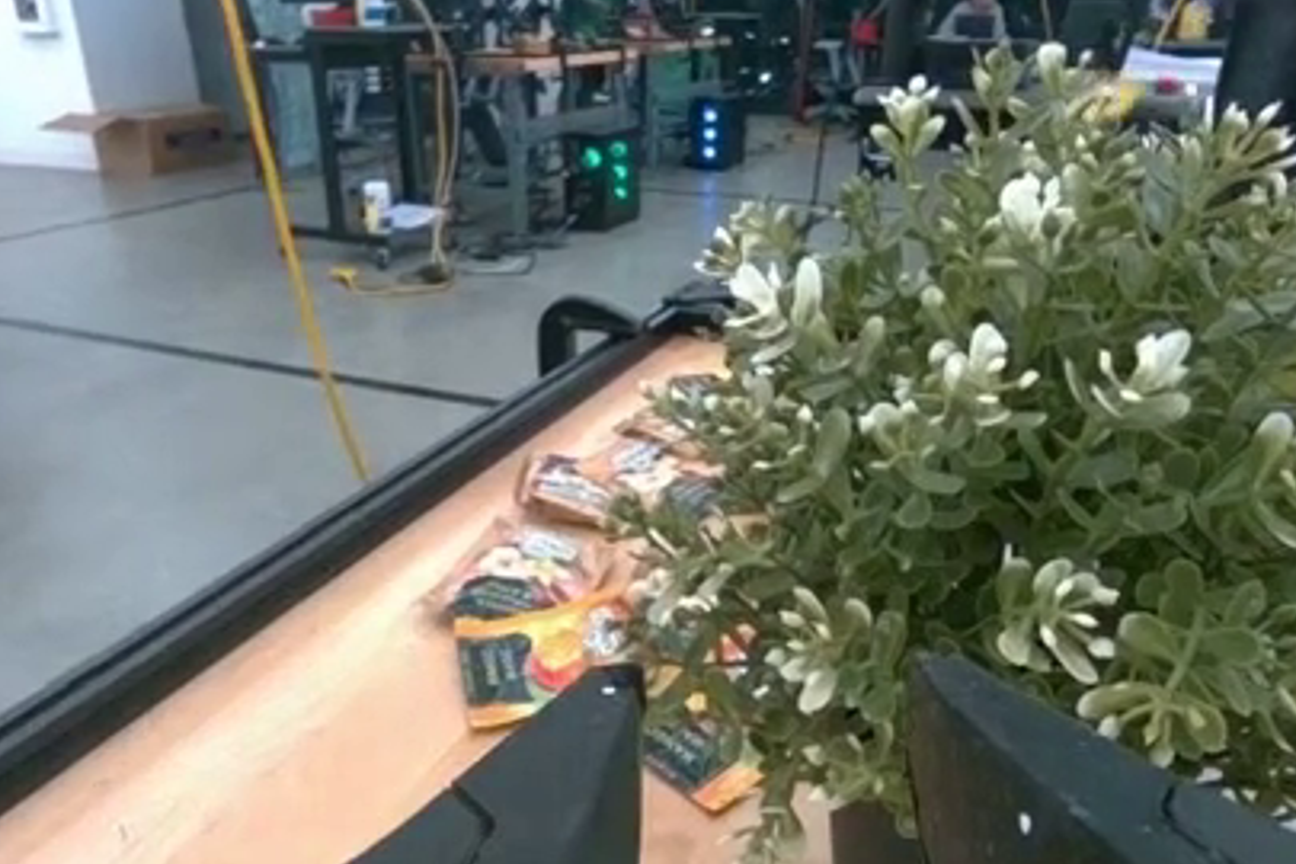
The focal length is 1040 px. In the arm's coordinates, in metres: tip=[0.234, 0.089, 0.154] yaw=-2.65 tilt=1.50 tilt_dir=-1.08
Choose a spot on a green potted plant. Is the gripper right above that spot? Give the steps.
Green potted plant: pixel (1140, 526)
Spot straight below the gripper: below the image
Offset right in the image ≈ 0.061 m
Offset up in the image ≈ 0.048 m
Image right, in the arm's axes = (cos(yaw), sin(yaw)) = (cos(-2.65), sin(-2.65)) = (-0.882, -0.472)
Image up, in the arm's axes = (-sin(yaw), cos(yaw)) = (0.472, -0.882)
Move = offset right × image right + offset up × image up = 0.061 × (-0.882, -0.472) + 0.048 × (0.472, -0.882) = (-0.031, -0.071) m
Goal = tip + move = (0.234, 0.089) + (-0.031, -0.071) = (0.203, 0.018) m
Distance to move = √((-0.031)² + (-0.071)²) = 0.077 m
Lined up (within 0.02 m)? 0.077 ≥ 0.02, so no
